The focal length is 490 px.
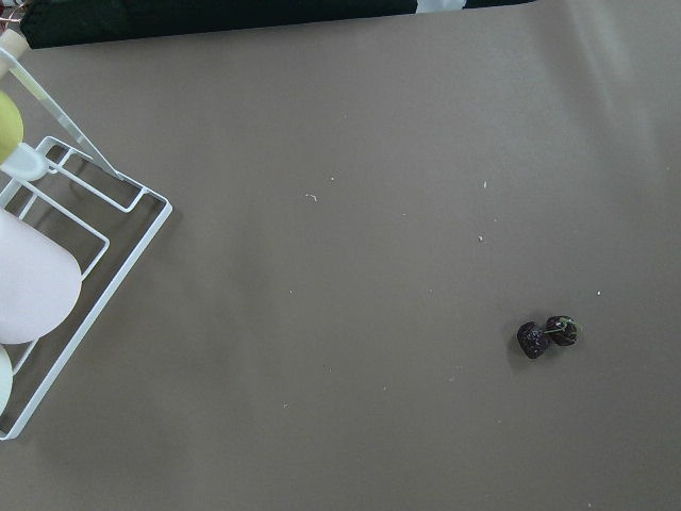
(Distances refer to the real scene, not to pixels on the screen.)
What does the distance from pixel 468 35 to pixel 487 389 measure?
0.362 metres

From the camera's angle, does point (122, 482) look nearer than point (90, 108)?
Yes

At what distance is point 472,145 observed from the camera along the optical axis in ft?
1.601

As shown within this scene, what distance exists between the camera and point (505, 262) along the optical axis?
45.7 centimetres

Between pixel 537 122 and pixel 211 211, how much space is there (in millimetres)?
334

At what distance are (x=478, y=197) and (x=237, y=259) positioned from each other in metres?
0.233

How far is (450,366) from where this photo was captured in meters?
0.428

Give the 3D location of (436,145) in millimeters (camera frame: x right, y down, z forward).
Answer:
(94, -111, 486)

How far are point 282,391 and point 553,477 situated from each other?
0.236 metres

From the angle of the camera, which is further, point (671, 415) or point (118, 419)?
point (671, 415)

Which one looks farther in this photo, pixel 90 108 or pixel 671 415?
pixel 90 108

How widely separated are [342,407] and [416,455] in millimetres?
72

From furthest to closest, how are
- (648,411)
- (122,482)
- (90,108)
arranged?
(90,108) > (648,411) > (122,482)

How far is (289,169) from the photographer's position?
46.9 centimetres

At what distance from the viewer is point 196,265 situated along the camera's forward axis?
43.8 centimetres

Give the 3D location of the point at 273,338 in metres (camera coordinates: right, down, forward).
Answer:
(-0.058, 0.068, 0.425)

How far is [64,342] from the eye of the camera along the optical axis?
413 millimetres

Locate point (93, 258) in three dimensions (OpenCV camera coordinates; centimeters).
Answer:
(-21.7, 0.0, 43.3)

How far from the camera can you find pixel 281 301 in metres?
0.434

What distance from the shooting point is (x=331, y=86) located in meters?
0.496

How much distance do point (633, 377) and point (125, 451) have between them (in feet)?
1.428

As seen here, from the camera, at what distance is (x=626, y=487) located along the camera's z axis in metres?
0.411

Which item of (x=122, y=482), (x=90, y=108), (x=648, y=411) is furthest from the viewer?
(x=90, y=108)
